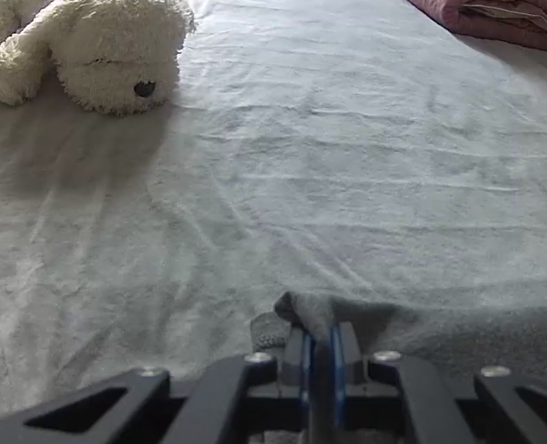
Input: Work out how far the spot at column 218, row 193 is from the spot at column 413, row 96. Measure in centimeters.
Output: 32.2 cm.
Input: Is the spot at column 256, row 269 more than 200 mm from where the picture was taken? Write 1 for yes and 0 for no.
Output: 1
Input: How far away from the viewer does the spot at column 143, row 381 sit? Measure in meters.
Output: 0.091 m.
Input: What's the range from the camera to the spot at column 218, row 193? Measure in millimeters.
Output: 368 mm.
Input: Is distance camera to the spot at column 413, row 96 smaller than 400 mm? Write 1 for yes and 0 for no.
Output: 0
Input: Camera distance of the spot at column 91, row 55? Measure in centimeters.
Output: 41.7 cm.
